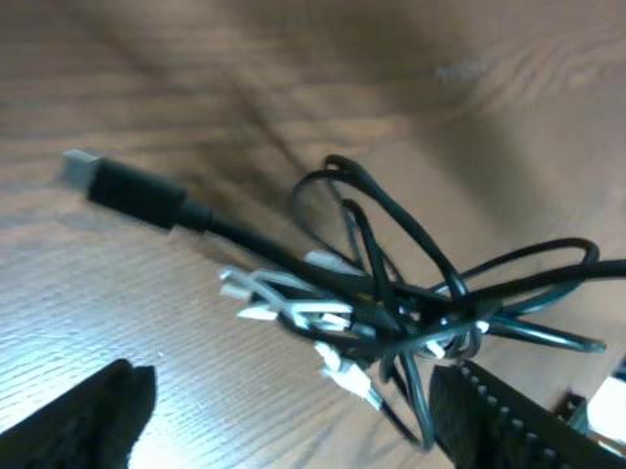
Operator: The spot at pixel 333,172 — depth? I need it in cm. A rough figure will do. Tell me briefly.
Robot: Looks like 29 cm.
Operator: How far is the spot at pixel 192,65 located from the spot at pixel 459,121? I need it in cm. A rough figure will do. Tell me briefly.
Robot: About 26 cm.
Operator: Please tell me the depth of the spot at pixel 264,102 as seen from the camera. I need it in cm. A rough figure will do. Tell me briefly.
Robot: 26 cm from the camera.
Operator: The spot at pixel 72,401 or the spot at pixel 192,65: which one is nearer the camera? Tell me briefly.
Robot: It's the spot at pixel 72,401.
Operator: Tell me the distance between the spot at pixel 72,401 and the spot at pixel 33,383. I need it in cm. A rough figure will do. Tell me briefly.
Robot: They're about 15 cm apart.
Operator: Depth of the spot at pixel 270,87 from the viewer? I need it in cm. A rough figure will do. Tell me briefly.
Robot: The spot at pixel 270,87 sits about 26 cm away.
